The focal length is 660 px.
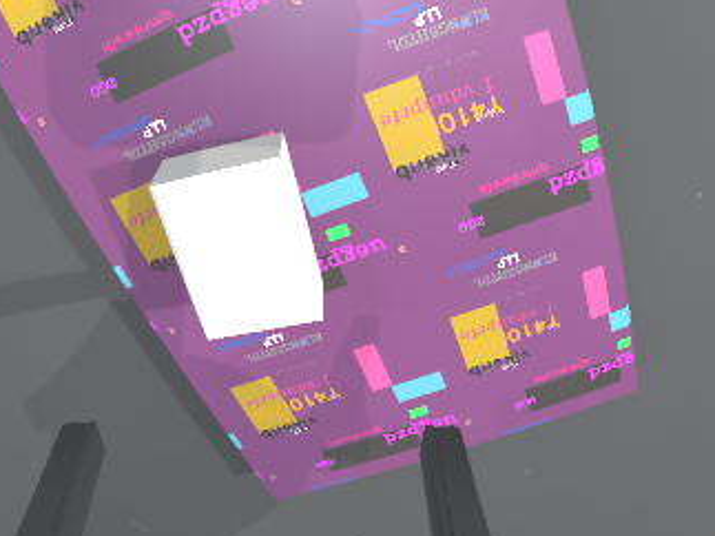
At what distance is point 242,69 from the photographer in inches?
5.64

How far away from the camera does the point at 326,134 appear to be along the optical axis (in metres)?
0.15

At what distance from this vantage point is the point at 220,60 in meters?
0.14

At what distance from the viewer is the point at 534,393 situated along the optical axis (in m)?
0.20

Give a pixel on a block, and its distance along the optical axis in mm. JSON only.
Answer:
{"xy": [240, 235], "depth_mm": 145}

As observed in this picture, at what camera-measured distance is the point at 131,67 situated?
141mm

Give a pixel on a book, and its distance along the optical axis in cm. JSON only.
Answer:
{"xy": [384, 98], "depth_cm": 14.9}

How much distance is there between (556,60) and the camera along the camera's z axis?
14.5 cm

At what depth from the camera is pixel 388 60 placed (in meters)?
0.14
